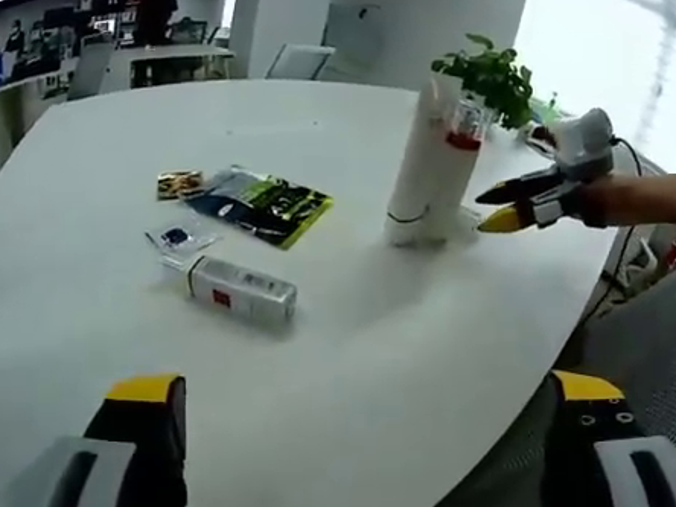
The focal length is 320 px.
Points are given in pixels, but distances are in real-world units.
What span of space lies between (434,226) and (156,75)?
347.7 centimetres

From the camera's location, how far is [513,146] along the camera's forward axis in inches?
36.83

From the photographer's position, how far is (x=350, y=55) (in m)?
3.125

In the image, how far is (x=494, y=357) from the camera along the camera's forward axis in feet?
0.813

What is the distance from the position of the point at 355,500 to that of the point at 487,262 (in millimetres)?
303

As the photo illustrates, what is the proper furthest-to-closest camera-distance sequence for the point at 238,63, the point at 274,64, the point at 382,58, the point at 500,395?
the point at 382,58, the point at 238,63, the point at 274,64, the point at 500,395

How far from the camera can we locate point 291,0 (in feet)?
7.295

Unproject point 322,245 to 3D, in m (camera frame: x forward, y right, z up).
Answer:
(0.335, -0.017, 0.008)

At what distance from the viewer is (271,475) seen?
15.5cm

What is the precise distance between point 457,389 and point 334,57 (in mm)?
3930

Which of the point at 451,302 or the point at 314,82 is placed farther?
the point at 314,82

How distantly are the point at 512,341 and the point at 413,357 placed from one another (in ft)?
0.347

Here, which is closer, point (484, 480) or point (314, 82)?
point (484, 480)

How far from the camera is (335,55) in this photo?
10.800 feet

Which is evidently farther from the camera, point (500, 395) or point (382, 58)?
point (382, 58)

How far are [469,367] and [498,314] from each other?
8.2 cm

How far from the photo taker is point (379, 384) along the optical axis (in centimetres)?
21.9

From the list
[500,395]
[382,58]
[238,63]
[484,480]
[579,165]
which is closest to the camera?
[484,480]

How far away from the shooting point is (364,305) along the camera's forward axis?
27.9cm

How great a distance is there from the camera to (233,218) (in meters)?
0.341

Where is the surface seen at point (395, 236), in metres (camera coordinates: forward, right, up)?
(0.349, 0.062, 0.018)

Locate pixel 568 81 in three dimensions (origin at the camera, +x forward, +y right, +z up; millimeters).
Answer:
(1685, 1709, 1266)

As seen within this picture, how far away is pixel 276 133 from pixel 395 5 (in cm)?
302.9
